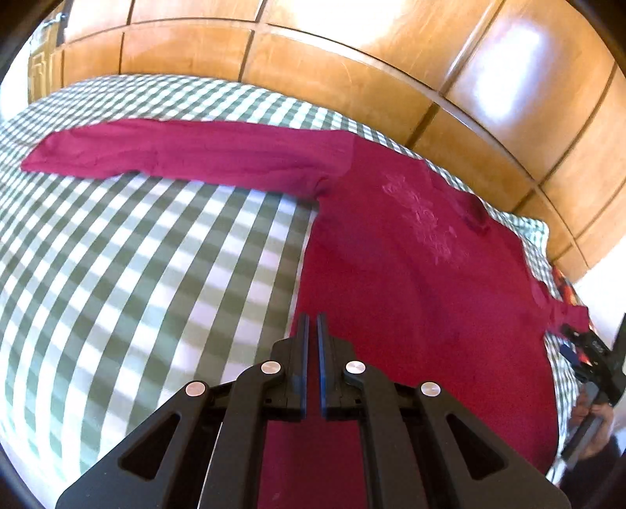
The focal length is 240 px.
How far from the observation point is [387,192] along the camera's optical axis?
24.8 centimetres

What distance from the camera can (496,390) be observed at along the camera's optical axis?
6.05 inches

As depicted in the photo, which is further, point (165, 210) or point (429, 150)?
point (429, 150)

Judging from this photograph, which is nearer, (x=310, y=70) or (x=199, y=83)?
(x=199, y=83)

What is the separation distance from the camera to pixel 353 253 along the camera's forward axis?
0.191m

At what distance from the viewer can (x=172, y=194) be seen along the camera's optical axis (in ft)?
0.596

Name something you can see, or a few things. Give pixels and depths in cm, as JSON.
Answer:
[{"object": "green-and-white checked cover", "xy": [129, 274], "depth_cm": 13.1}, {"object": "glossy wooden headboard", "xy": [352, 63], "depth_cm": 34.7}]

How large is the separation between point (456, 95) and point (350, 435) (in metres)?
0.568

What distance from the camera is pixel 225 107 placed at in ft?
0.970

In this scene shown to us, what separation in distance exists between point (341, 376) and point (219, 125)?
266mm

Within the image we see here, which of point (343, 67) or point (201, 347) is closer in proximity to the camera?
point (201, 347)

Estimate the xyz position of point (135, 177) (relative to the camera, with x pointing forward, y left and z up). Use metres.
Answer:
(0.177, 0.171, 0.081)

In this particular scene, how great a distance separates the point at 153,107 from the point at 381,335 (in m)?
0.422

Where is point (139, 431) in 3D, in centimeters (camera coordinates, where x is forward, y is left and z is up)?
(4.1, 4.8, -4.7)

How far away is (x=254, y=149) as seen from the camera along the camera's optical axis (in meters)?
0.212

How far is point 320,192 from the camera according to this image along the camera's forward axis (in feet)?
0.701

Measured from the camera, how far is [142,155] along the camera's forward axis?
0.178 m

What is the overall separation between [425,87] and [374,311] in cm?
46.2
